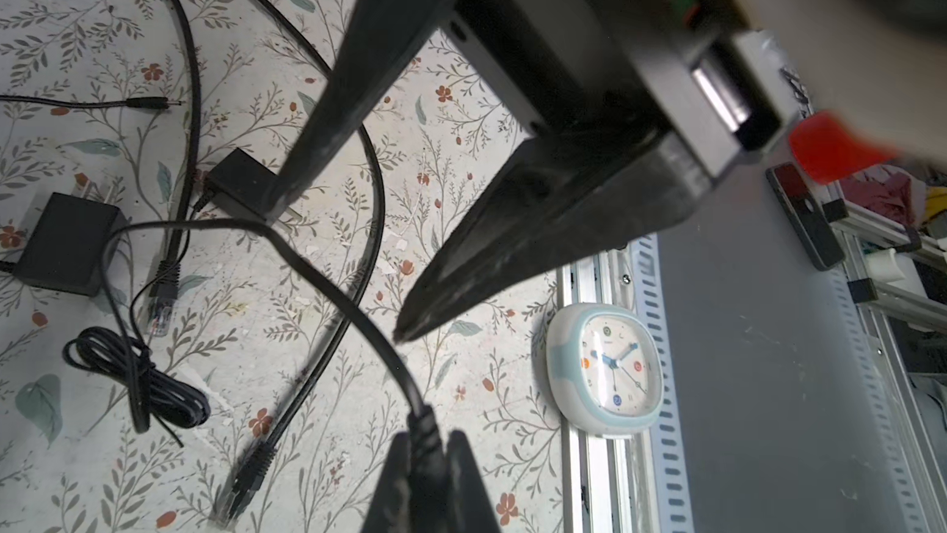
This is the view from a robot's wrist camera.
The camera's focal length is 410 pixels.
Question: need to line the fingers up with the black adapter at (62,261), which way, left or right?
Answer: left

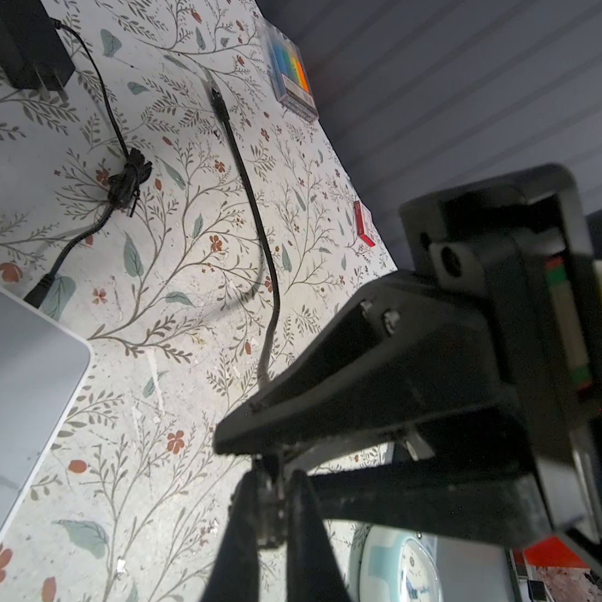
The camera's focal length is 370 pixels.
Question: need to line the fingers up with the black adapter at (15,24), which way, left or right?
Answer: left

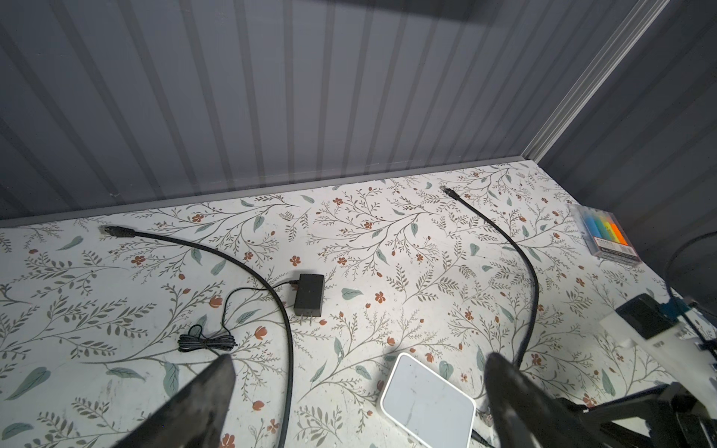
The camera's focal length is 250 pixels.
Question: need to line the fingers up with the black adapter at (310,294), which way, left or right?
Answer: left

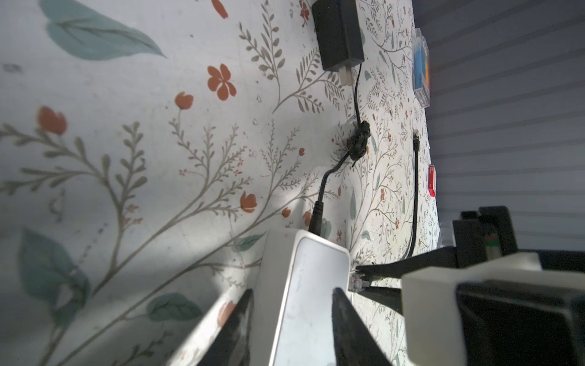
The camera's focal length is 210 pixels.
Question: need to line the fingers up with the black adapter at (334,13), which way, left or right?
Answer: right

